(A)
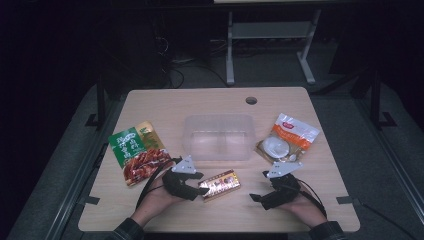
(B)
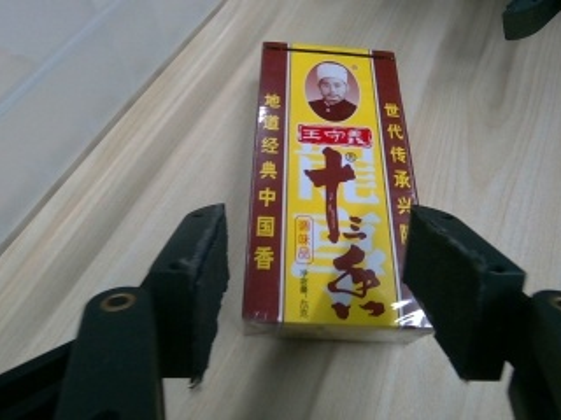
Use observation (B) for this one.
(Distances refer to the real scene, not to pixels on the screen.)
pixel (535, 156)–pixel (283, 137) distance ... 5 inches
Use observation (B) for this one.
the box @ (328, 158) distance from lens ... 5 inches
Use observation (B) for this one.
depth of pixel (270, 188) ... 5 inches
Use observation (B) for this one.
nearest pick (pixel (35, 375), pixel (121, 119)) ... pixel (35, 375)
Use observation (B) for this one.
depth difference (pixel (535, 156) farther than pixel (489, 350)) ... 4 inches
